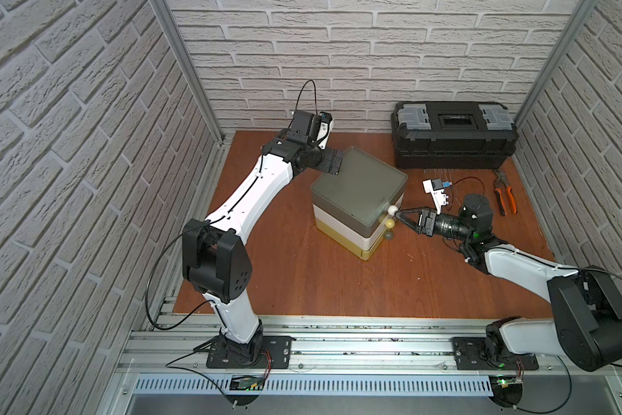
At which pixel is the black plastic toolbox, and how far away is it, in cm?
(475, 120), 104.3 cm
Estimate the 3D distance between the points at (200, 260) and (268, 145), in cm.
24.0
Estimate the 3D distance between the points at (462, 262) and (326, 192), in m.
0.464
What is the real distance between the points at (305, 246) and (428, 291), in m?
0.385
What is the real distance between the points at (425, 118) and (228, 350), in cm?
86.9
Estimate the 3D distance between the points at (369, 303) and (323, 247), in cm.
21.0
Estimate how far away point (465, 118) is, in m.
1.052
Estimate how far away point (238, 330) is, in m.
0.603
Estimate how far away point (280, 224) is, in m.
0.987
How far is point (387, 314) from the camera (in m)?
0.816
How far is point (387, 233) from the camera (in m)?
0.921
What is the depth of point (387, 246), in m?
0.943
